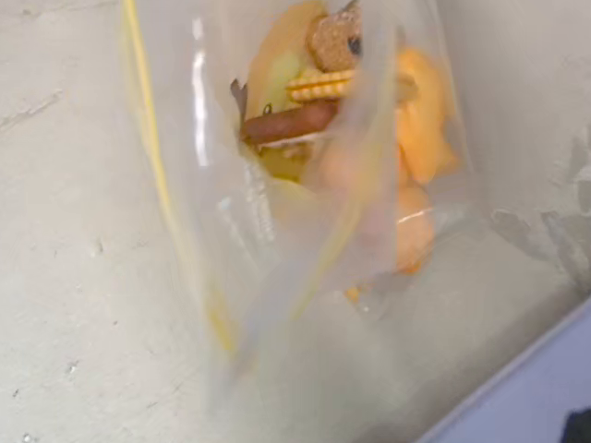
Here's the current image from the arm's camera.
the spot at (587, 147) vs the spot at (106, 323) depth delta (millimeters):
72
distance camera to the spot at (511, 8) (millimeters):
335
the spot at (476, 268) / the spot at (165, 162) distance (millimeters):
149
